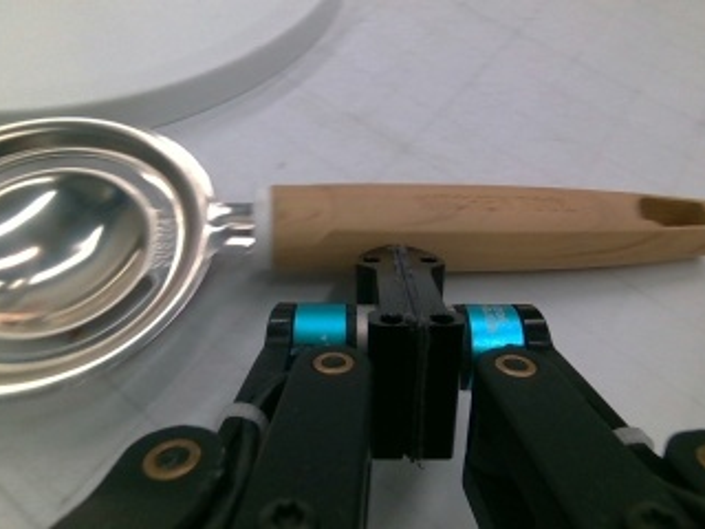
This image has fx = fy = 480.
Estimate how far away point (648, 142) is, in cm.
15.3
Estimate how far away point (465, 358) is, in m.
0.072
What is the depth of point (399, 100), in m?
0.153
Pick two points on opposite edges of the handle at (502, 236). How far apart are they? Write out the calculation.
Physical span: about 2.0 cm
Endpoints: (502, 186), (502, 270)
Apparent span = 270 - 186 = 84 px
